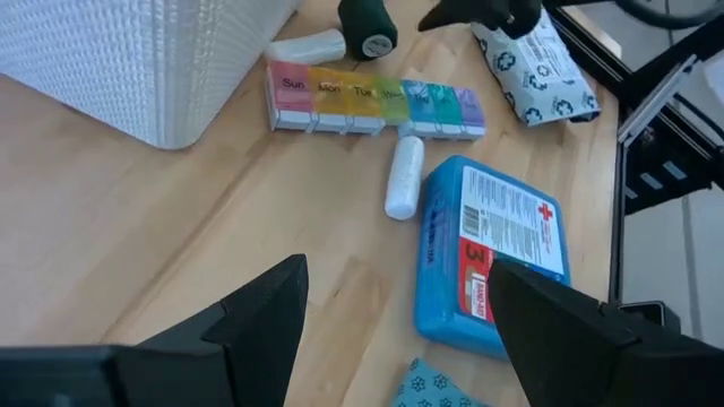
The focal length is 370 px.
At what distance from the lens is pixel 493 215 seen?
308 millimetres

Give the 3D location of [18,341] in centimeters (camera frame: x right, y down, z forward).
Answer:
(-17.6, 6.9, 18.5)

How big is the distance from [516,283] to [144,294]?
0.699 feet

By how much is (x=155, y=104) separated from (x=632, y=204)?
830 mm

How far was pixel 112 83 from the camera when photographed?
7.63 inches

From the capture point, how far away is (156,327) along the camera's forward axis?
0.695ft

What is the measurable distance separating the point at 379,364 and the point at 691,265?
290.1cm

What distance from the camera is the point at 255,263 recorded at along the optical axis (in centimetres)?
25.0

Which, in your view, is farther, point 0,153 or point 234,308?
point 0,153

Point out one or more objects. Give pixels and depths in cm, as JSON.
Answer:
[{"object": "pill organiser", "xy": [373, 97], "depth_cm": 32.7}]

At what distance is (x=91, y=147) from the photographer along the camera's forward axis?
0.767ft

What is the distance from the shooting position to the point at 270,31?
305 mm

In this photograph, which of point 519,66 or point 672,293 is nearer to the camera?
point 519,66

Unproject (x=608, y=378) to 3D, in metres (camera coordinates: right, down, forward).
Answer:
(0.041, 0.029, 0.061)

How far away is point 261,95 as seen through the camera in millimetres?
306

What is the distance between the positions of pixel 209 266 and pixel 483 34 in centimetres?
42.9

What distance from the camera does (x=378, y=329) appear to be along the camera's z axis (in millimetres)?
269

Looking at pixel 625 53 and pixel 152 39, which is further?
pixel 625 53
